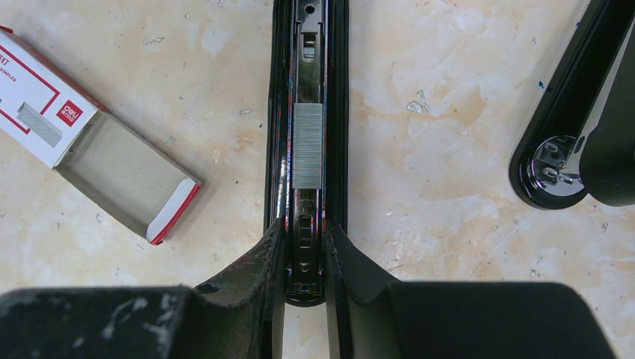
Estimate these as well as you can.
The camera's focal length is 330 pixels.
From the camera, how far is the box (centimetres)? No need to be exact.
approx. 16 centimetres
how long the grey staple strip at 307,111 in real life
(in centimetres) No need to be exact.
approx. 3 centimetres
Judging from the image, how far is the grey staple strip at 307,111 from the box at 56,120 (centimetres)? No need to be exact.
approx. 13 centimetres
